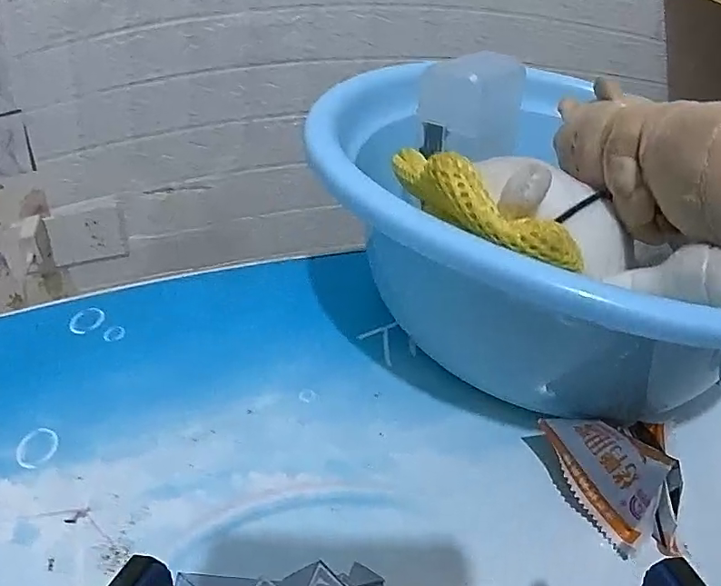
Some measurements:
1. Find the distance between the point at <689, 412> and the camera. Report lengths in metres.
Seen from the camera, the point at <689, 412> lies at a depth of 0.230 metres.
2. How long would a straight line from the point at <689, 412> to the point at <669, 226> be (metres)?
The straight-line distance between the point at <689, 412> and the point at <669, 226> is 0.124 metres.
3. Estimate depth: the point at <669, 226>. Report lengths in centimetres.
The z-distance from the camera to the point at <669, 226> is 15.6 centimetres.
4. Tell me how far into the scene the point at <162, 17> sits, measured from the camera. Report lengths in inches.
The camera is separated from the point at <162, 17> by 23.1 inches.
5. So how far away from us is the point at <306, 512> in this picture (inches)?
Relative to the camera, the point at <306, 512> sits at a depth of 7.4 inches.
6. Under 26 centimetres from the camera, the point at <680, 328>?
yep
